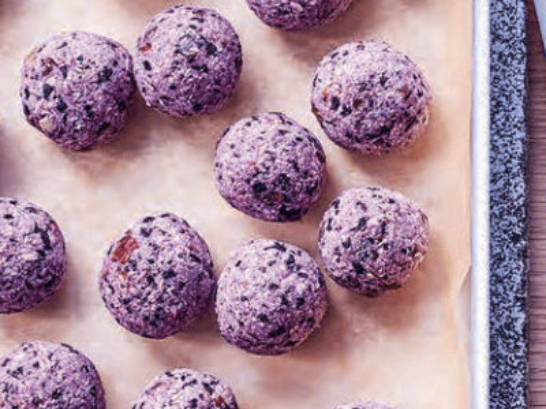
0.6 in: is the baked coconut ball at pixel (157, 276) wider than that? yes
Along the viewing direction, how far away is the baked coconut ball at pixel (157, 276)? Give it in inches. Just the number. 27.8
